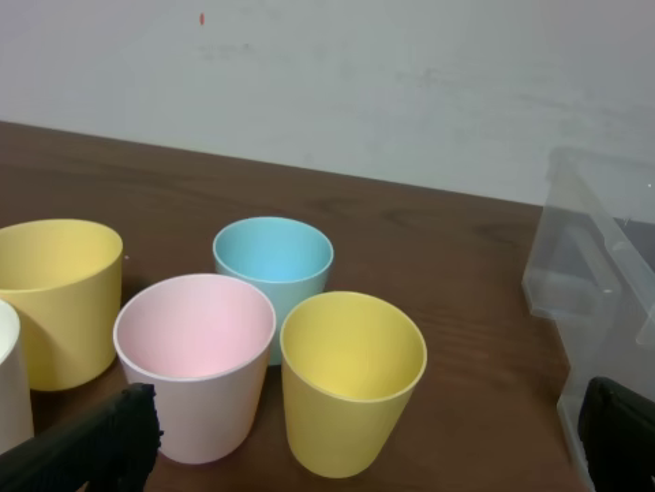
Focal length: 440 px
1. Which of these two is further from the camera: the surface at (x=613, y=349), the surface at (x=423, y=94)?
the surface at (x=423, y=94)
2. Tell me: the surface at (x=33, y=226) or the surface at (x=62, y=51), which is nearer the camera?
the surface at (x=33, y=226)
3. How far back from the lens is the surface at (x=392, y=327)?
25.0 cm
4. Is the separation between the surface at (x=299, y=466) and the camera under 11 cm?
nope
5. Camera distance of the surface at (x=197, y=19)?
52.6 cm
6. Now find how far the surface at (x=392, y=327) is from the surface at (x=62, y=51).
55.7 cm
